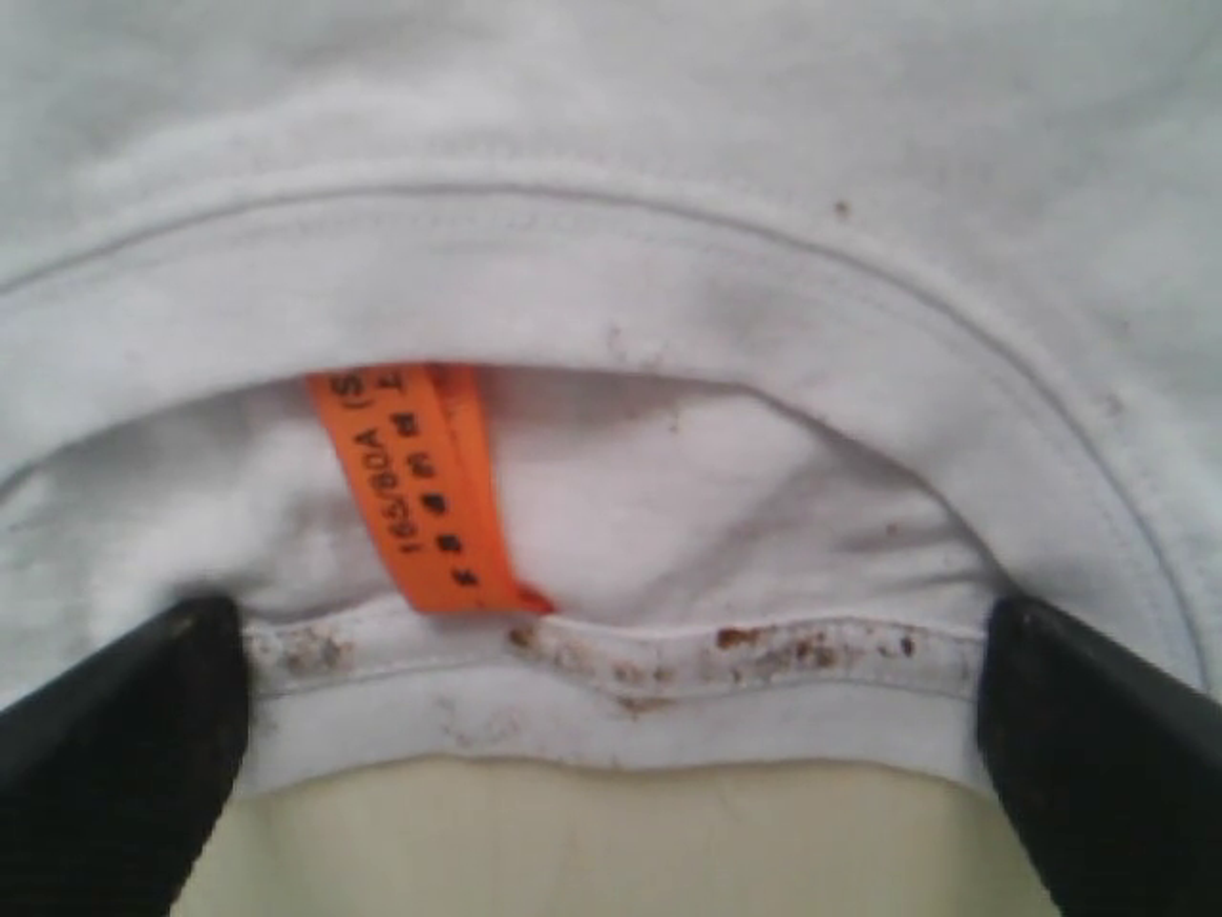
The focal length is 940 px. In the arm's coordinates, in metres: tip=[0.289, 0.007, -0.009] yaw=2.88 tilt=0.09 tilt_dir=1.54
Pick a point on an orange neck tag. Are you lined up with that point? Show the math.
Orange neck tag: at (430, 490)
Where the gripper would land: (620, 667)
Offset right in the picture ≈ -0.022 m
Offset up in the picture ≈ 0.027 m
Picture right, in the arm's axes = (cos(yaw), sin(yaw)) = (cos(2.88), sin(2.88)) = (-0.966, 0.259)
Picture up, in the arm's axes = (-sin(yaw), cos(yaw)) = (-0.259, -0.966)
Move = offset right * picture right + offset up * picture up = -0.022 * (-0.966, 0.259) + 0.027 * (-0.259, -0.966) = (0.014, -0.032) m
Target = tip + move = (0.289, 0.007) + (0.014, -0.032) = (0.303, -0.025) m
Distance to move = sqrt(0.014^2 + (-0.032)^2) = 0.035 m
Lined up (within 0.02 m)? 0.035 >= 0.02, so no
